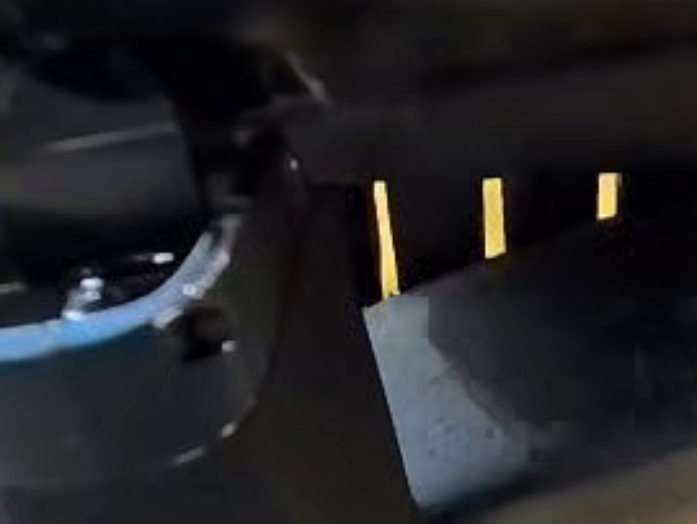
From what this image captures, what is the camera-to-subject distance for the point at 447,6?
2.14 inches

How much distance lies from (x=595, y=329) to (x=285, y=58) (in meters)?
0.06

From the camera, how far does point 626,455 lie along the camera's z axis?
85mm

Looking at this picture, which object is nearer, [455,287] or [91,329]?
[91,329]

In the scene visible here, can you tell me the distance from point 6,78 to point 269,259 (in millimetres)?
22

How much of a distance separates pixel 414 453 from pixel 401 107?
0.05m

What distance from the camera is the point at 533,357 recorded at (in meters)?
0.10

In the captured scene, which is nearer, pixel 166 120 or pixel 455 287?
pixel 166 120

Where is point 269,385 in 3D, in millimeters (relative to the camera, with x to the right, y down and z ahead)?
(-6, 10, 63)

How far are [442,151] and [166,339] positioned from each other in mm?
31

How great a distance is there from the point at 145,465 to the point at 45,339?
0.01 m

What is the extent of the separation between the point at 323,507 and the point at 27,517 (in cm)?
2.3

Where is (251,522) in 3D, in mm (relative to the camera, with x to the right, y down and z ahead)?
(-8, 21, 63)

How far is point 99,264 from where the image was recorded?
0.06 meters

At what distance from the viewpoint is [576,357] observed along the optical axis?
0.10 m

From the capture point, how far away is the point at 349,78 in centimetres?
6.2

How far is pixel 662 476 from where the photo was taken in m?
0.08

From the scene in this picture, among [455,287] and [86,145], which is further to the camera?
[455,287]

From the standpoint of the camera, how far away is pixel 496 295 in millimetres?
116

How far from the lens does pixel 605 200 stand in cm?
12.0

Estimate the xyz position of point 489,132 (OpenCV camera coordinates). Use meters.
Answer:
(0.012, -0.011, 0.068)
